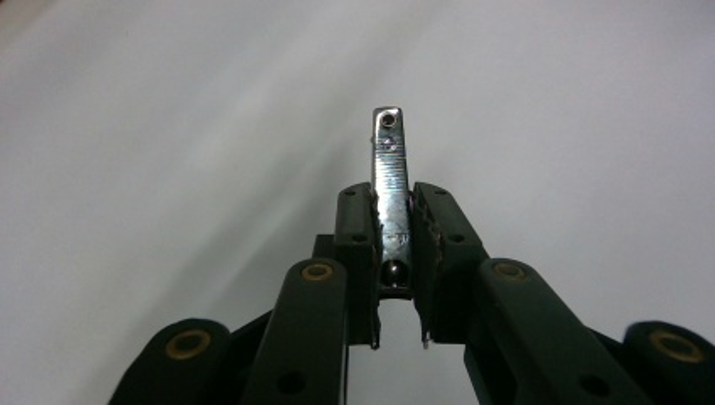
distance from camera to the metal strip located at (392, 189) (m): 0.09
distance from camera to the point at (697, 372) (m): 0.05
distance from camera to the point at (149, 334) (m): 0.15
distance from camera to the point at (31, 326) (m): 0.15
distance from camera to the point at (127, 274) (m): 0.15
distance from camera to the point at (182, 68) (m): 0.17
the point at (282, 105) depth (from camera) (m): 0.17
